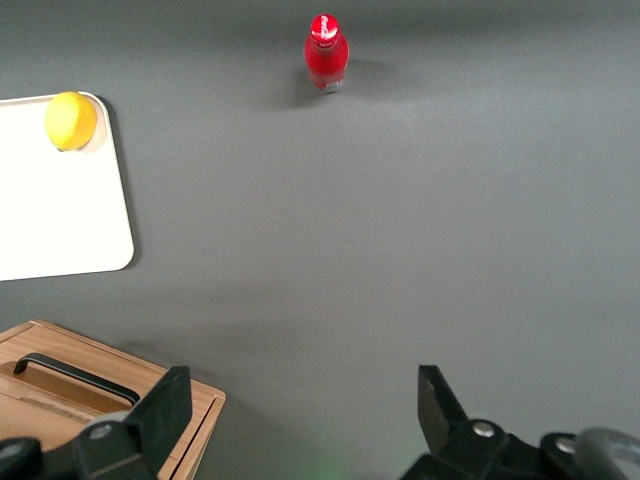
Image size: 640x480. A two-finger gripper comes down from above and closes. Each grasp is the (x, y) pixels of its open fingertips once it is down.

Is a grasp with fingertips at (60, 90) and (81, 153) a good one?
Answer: Yes

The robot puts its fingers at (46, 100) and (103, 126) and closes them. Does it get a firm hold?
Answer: Yes

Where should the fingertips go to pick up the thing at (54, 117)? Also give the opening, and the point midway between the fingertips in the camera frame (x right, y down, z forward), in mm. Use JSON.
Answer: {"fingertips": [[65, 152], [80, 90]], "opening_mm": 90, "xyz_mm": [-360, -170, 545]}

